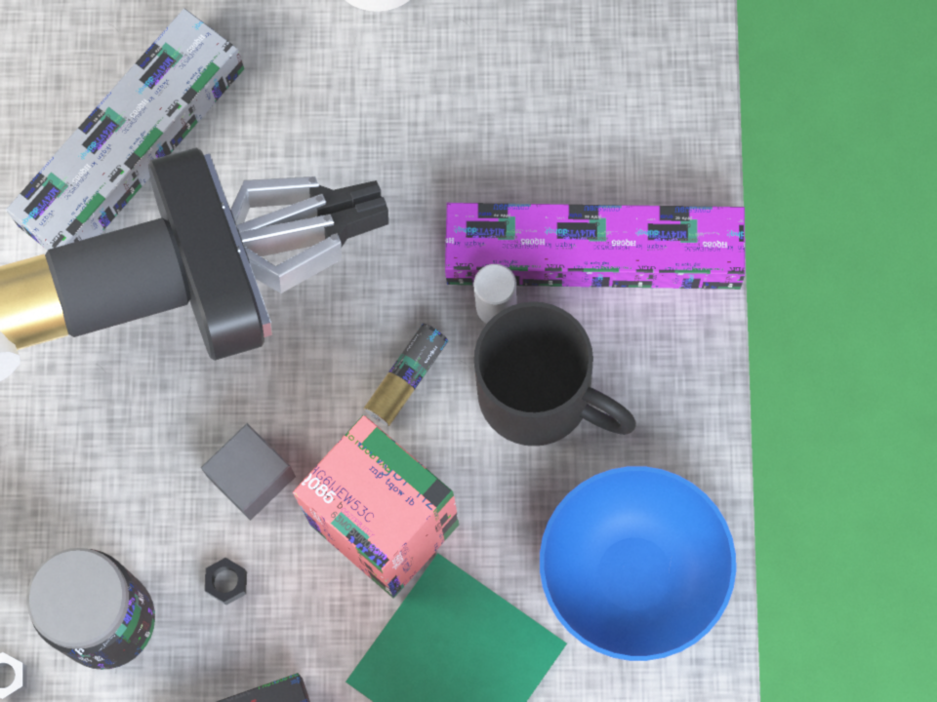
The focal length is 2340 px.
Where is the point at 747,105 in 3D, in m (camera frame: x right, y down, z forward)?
(0.306, -0.270, 2.565)

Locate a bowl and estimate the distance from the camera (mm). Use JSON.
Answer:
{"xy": [637, 564], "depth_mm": 1520}

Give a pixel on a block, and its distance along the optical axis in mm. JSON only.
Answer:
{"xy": [248, 471], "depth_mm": 1509}

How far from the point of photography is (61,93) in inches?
63.69

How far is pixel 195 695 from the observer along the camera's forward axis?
4.958 feet

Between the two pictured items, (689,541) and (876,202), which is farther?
(876,202)

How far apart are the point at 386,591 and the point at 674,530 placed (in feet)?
0.630

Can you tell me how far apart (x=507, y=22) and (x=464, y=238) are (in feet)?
0.573

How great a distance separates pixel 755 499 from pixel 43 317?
1.192 meters

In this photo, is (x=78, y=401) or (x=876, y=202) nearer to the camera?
(x=78, y=401)

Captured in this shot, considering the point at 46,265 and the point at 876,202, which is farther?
the point at 876,202

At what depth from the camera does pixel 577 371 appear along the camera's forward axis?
1.553m

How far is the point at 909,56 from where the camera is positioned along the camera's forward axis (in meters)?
2.574

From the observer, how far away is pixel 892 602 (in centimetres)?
242.5

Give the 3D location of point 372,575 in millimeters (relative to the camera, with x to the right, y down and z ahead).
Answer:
(-62, 144, 1495)

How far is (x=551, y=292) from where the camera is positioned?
1.572 m

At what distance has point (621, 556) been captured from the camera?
152.2 cm

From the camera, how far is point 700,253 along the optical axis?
5.040 ft

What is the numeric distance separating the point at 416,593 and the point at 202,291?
0.255 meters
